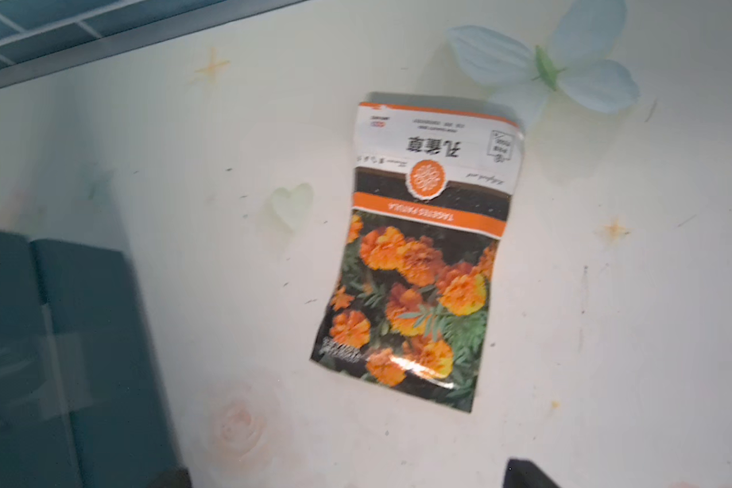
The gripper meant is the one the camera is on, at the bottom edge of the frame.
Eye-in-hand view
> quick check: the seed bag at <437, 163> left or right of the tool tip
Right.
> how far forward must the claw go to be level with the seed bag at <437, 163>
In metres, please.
0.190 metres forward.
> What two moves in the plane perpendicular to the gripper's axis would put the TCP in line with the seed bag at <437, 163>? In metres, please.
0.064 metres right, 0.026 metres up.
